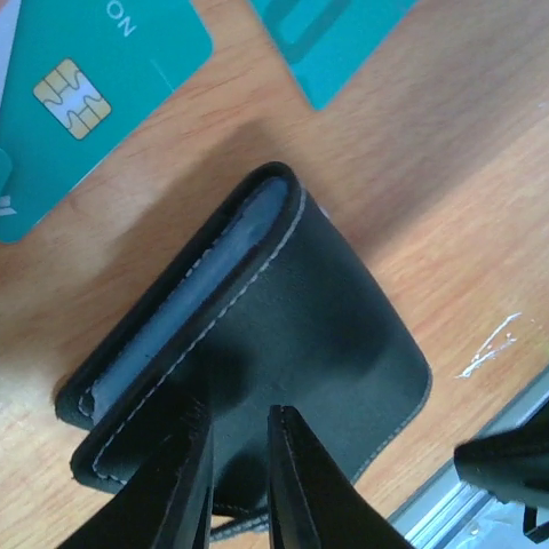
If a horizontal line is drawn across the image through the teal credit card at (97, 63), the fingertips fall below it.
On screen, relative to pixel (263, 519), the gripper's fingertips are higher.
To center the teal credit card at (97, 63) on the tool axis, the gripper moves 0.024 m left and 0.071 m up.
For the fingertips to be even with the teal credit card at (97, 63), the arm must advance 0.012 m.
